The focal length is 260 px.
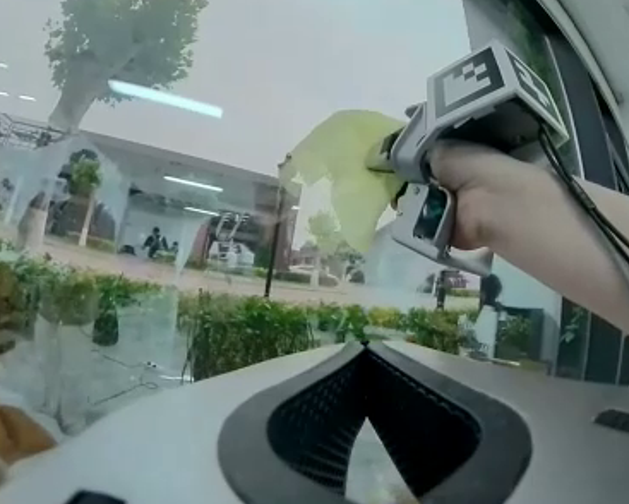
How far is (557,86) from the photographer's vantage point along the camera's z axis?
0.679 metres

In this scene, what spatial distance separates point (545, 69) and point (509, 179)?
1356 mm

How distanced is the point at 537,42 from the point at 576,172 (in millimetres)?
775

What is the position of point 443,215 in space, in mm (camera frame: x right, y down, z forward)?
(94, -26, 172)

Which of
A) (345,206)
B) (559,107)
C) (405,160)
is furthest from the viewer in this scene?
(559,107)

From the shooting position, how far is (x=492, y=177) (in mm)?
138

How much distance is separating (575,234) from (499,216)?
0.157 feet

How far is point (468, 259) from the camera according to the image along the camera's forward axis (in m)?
0.172

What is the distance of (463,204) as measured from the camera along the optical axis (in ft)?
0.522

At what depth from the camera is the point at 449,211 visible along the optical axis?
16.6 centimetres

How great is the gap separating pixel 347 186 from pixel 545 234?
213 mm

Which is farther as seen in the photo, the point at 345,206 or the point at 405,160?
the point at 345,206

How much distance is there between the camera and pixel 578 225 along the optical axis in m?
0.097

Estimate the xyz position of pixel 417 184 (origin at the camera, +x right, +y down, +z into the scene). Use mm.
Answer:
(79, -52, 185)

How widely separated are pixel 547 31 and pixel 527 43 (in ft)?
0.422

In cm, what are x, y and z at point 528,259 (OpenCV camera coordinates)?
(13.2, 0.8, 12.8)

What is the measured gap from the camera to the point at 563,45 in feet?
2.073

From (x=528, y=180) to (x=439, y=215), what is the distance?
2.64 inches

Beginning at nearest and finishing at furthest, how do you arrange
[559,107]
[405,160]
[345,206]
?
1. [405,160]
2. [345,206]
3. [559,107]

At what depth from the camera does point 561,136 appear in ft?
0.375

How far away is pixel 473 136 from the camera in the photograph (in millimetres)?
150
